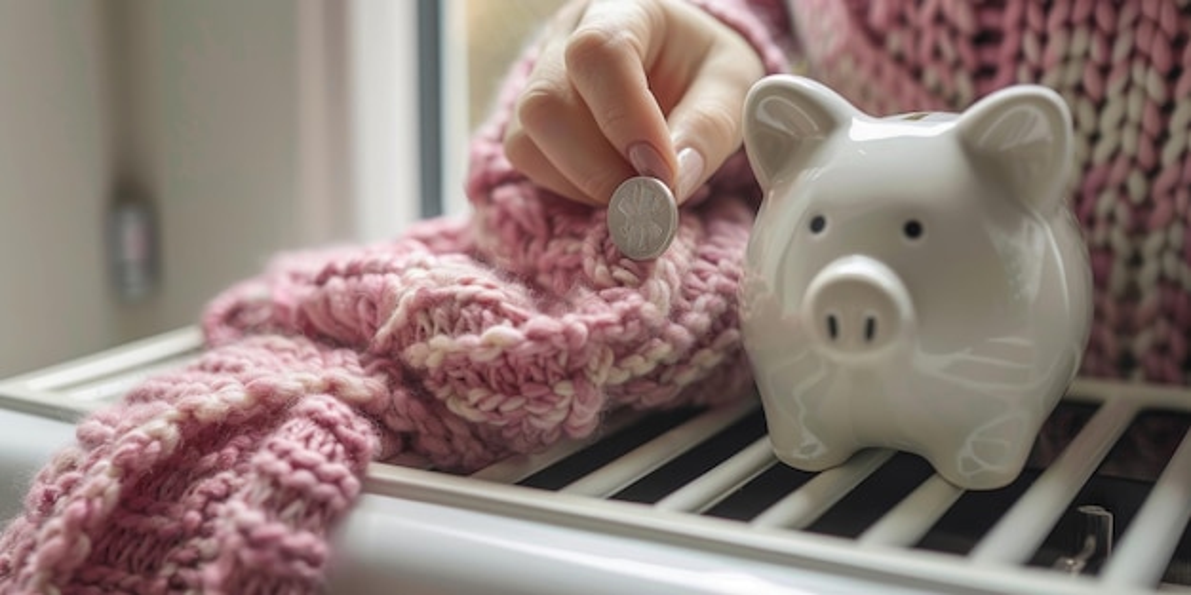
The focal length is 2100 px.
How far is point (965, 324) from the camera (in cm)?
56.4
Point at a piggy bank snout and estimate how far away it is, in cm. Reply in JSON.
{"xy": [857, 307], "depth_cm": 54.5}
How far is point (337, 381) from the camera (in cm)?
60.6
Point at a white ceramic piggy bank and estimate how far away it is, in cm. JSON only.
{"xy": [912, 278], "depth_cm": 56.0}
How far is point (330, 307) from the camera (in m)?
0.660
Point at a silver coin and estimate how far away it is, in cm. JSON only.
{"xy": [642, 217], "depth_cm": 60.9}
